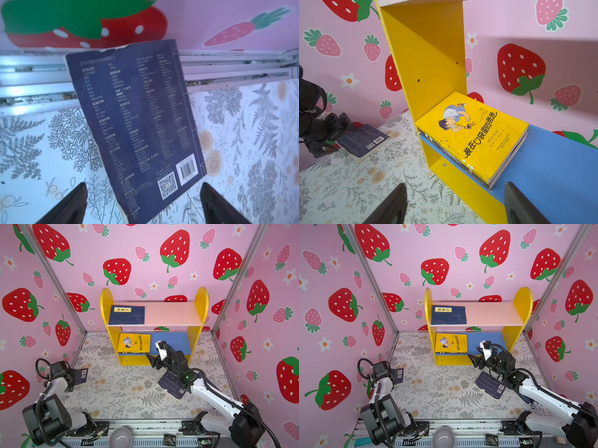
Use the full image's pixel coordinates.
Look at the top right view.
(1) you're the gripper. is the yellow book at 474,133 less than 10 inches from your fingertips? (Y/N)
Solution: Y.
